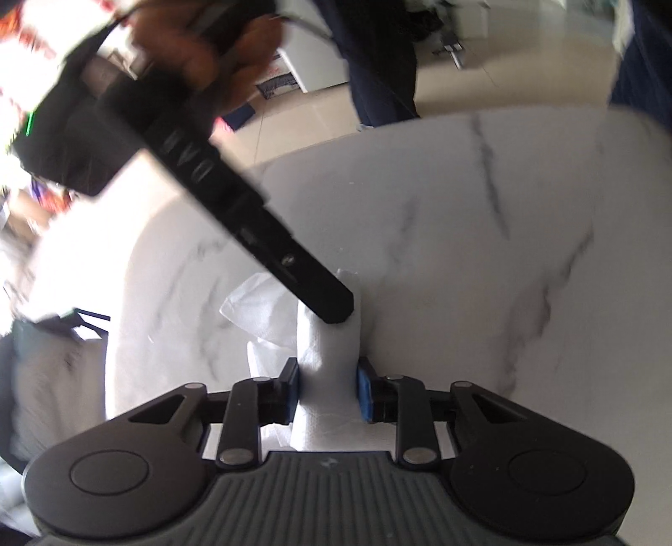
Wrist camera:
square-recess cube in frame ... No.
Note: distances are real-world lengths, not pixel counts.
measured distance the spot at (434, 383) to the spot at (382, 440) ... 42 mm.
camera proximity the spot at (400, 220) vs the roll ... The roll.
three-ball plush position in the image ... No three-ball plush visible.
